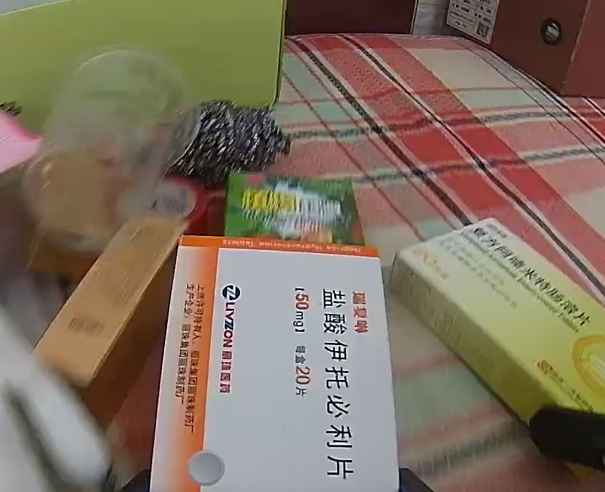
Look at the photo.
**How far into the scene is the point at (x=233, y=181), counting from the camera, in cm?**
I'd estimate 25.6 centimeters.

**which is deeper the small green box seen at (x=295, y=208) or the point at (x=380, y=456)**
That's the small green box seen at (x=295, y=208).

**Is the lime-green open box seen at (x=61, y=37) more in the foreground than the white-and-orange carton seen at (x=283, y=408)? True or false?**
False.

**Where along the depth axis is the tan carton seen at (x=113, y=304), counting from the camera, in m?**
The tan carton seen at (x=113, y=304) sits about 0.176 meters away.

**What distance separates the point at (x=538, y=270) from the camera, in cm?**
It's 22.9 centimeters away.

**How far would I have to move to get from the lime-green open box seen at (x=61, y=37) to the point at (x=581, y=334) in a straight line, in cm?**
Around 28.5 centimeters, point to point.

